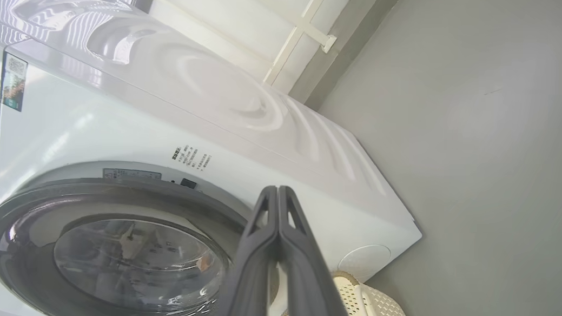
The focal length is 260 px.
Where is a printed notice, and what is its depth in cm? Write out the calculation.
Position in the image: (187, 155)
Edge pixels: (175, 150), (208, 164)
Size in the image = √((208 - 175)² + (164 - 150)²) = 36 px
Real size ≈ 4.5 cm
Distance from the camera = focal length × real size / size in the image = 260 × 4.5 / 36 = 32.5 cm
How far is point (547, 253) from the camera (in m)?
0.33
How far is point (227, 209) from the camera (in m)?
0.36
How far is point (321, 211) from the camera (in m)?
0.42
